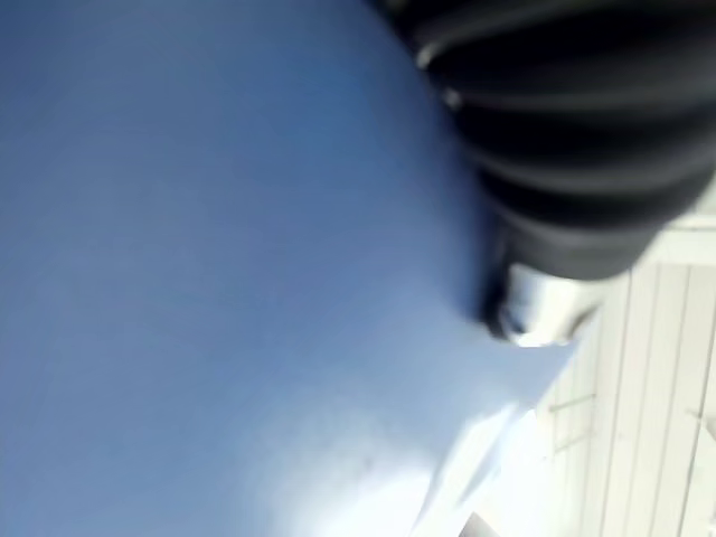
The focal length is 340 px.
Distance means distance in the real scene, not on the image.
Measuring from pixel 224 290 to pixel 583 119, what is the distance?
100mm

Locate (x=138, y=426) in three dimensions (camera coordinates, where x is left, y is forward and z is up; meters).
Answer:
(0.054, 0.080, -0.036)

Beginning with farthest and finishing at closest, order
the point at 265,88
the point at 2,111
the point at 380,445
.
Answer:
1. the point at 380,445
2. the point at 265,88
3. the point at 2,111

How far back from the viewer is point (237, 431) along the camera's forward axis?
9.9 centimetres

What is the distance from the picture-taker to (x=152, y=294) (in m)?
0.075

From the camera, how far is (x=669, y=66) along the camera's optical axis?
2.49 inches

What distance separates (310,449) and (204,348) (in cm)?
7.0

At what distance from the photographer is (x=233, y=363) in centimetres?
9.1

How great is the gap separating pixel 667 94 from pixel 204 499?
5.91 inches

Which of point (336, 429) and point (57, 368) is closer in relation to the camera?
point (57, 368)

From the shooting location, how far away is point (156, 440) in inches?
3.28

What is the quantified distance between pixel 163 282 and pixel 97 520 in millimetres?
61

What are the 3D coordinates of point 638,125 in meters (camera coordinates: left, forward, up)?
(-0.062, 0.076, 0.034)

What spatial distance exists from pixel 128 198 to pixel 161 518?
0.084 metres

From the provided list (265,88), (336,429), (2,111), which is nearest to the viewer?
(2,111)

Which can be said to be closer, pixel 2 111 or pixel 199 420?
pixel 2 111

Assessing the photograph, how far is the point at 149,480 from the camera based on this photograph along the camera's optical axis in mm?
86

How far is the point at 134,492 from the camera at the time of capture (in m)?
0.084

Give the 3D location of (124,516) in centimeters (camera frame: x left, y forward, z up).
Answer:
(6.0, 8.4, -6.0)

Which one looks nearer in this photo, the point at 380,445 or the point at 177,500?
the point at 177,500

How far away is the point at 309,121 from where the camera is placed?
0.084m

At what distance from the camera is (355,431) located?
0.463 feet
